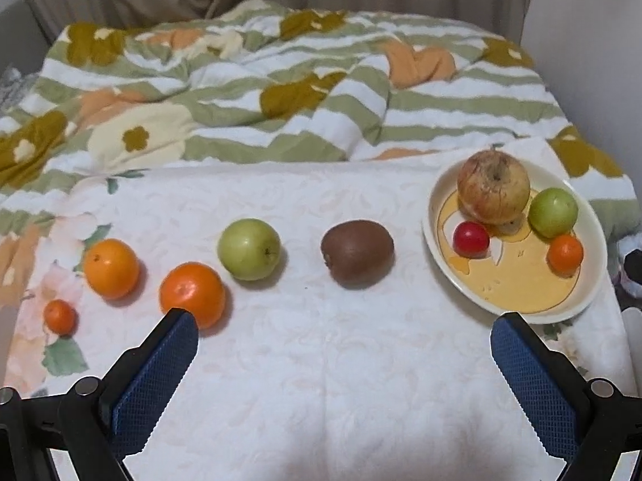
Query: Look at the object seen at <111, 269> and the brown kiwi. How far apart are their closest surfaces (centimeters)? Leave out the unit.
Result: 18
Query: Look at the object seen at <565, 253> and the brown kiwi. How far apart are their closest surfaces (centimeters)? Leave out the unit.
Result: 15
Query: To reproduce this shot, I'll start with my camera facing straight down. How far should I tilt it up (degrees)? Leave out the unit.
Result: 34
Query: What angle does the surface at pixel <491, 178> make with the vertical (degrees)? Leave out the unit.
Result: 71
